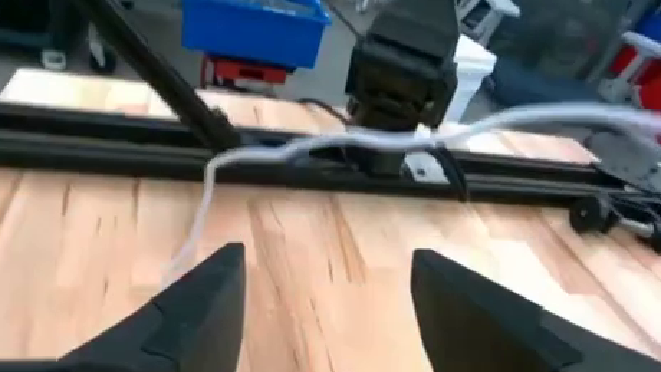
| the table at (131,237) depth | 318 millimeters |
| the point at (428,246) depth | 409 millimeters |
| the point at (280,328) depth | 294 millimeters |
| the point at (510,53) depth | 2110 millimeters |
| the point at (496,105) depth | 1921 millimeters |
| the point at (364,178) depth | 442 millimeters |
